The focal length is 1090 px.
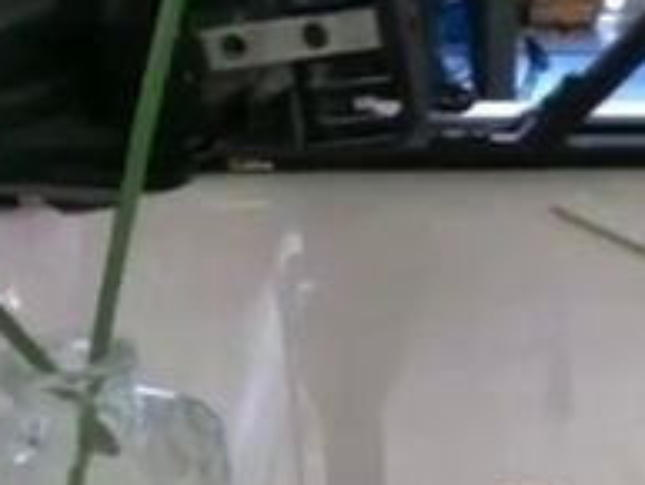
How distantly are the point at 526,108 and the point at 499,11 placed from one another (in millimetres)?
1542

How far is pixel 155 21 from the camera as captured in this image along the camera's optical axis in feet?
0.87

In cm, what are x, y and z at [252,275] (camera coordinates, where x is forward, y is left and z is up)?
(59.1, 3.3, -1.8)

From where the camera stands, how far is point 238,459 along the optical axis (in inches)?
16.68

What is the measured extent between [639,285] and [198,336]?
0.711ft

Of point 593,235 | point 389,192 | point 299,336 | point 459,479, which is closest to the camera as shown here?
point 459,479

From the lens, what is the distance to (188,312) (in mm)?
552

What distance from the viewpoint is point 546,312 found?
521 millimetres

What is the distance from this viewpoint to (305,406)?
458 mm

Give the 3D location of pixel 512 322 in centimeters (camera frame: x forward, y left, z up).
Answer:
(51.6, -9.1, -3.8)

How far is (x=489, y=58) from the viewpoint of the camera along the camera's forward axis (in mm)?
2269

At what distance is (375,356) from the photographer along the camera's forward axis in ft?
1.62

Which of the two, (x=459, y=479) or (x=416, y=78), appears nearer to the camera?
(x=416, y=78)

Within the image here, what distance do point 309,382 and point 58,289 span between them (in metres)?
0.17

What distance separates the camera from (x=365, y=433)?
43.3cm

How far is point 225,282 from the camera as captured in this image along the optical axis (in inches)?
22.99

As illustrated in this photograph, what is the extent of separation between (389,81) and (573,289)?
0.30 m

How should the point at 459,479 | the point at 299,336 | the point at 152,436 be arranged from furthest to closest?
the point at 299,336 → the point at 459,479 → the point at 152,436

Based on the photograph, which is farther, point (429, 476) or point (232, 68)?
point (429, 476)

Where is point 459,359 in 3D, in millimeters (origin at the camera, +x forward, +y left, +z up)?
(484, -61, -52)

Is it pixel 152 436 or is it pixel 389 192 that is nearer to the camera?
pixel 152 436

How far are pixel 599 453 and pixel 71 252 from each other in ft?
1.11

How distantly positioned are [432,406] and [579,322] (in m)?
0.10
